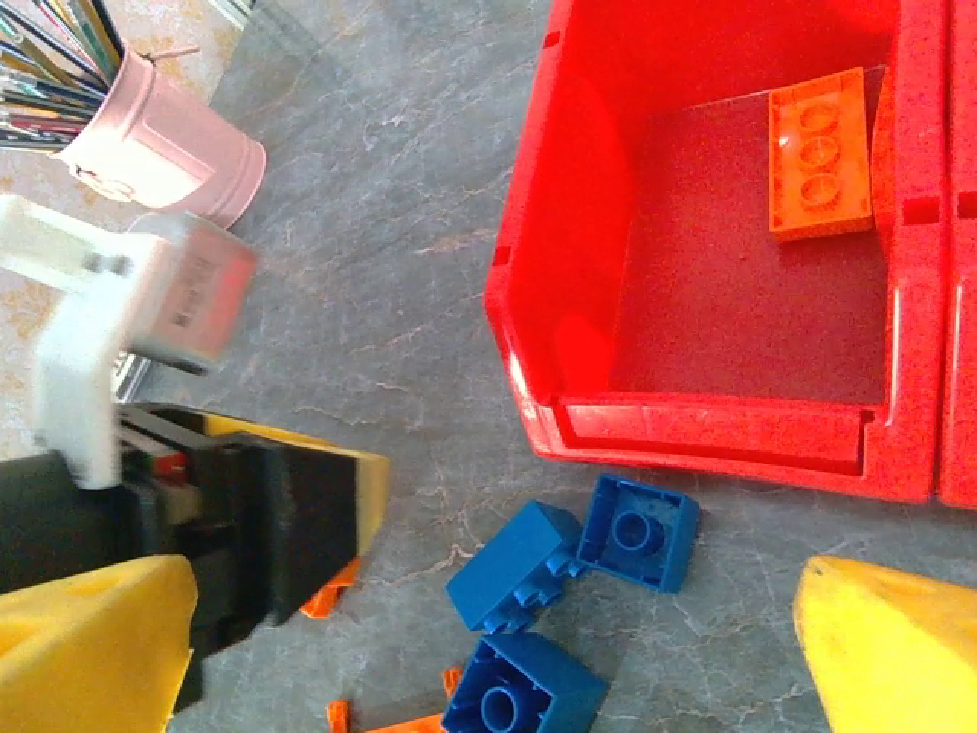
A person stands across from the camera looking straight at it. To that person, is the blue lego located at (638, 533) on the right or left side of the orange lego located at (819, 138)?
Right
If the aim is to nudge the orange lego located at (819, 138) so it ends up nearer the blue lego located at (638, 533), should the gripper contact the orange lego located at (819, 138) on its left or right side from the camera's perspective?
Right
